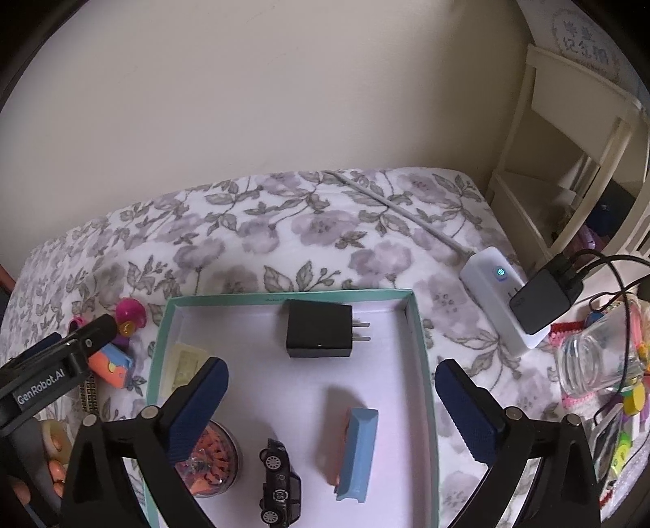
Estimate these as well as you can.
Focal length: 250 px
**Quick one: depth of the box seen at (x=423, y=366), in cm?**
18 cm or so.

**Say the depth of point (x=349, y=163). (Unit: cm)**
It's about 37 cm away.

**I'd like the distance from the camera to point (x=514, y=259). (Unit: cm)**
That's 26 cm.

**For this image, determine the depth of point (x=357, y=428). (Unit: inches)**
5 in or so.

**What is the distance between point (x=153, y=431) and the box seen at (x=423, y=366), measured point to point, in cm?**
About 18 cm.

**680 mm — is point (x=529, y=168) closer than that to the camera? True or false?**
True

